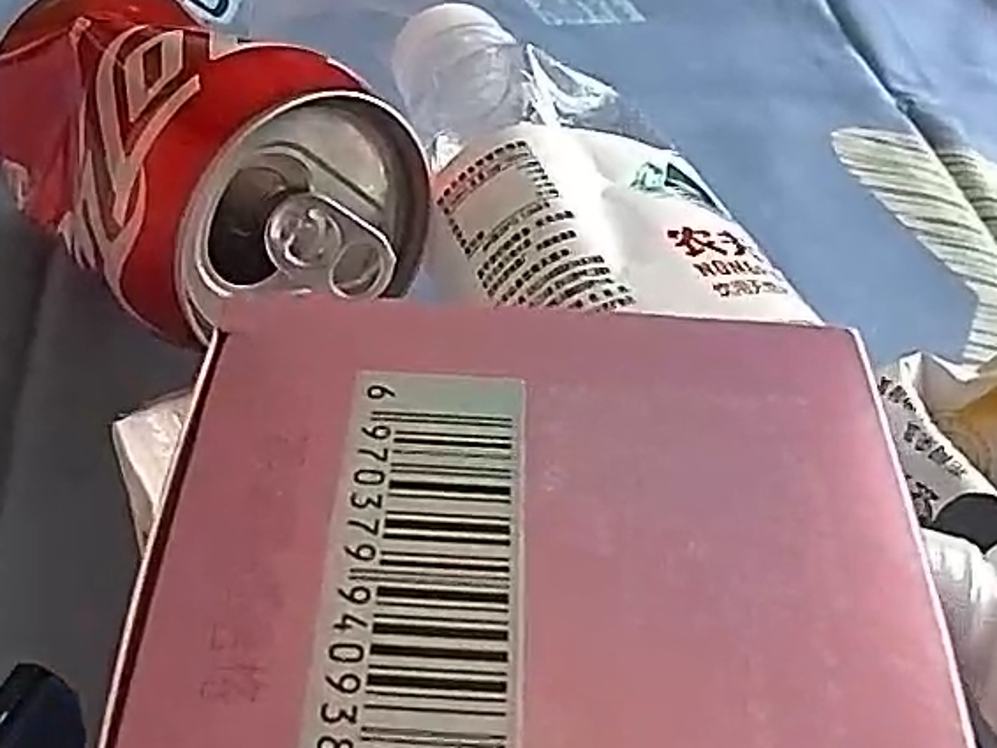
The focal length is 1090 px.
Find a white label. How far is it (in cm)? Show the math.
Position in the image: (418, 622)
Opposite edges: (325, 588), (520, 597)
Apparent span = sqrt((520 - 325)**2 + (597 - 588)**2) = 195 px
Actual span ~ 1.7 cm
Distance from the camera = focal length * actual span / apparent span = 1090 * 1.7 / 195 = 9.5 cm
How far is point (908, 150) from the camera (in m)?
0.315
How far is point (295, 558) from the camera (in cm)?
9.7
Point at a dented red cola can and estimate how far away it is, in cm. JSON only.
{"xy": [192, 161], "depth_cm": 17.3}
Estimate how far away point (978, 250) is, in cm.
28.2
